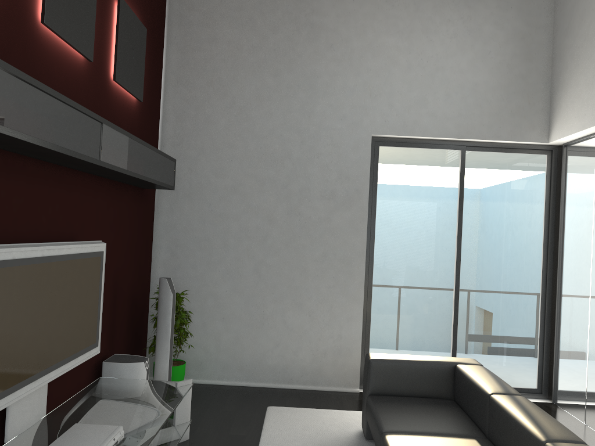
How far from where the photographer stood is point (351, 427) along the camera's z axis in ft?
14.2

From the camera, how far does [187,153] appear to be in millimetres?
5455

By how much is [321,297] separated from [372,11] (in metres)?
3.06

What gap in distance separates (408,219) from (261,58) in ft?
7.60

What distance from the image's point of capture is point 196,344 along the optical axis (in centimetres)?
541

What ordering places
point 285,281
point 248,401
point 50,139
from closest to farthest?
point 50,139
point 248,401
point 285,281

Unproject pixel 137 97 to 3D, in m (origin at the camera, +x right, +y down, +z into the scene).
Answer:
(-1.42, -1.11, 4.58)

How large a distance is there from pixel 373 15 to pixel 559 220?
291 centimetres

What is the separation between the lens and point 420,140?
18.1ft

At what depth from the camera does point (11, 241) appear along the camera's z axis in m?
2.82

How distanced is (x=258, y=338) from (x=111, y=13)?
3.33 meters

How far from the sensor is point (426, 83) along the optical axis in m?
5.43

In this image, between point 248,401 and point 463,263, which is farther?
point 463,263

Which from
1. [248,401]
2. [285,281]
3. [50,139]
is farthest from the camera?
[285,281]

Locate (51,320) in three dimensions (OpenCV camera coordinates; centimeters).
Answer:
(-139, 55, 291)

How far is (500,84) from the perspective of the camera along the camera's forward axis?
542cm

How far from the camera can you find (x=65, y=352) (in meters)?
3.10

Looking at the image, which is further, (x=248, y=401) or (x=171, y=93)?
(x=171, y=93)

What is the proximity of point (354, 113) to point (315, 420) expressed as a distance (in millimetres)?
3062

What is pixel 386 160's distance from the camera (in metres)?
5.53

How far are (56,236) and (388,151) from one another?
3.46 metres

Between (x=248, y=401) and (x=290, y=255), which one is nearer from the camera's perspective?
(x=248, y=401)

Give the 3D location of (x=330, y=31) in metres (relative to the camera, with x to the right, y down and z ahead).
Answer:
(0.35, -2.03, 5.46)
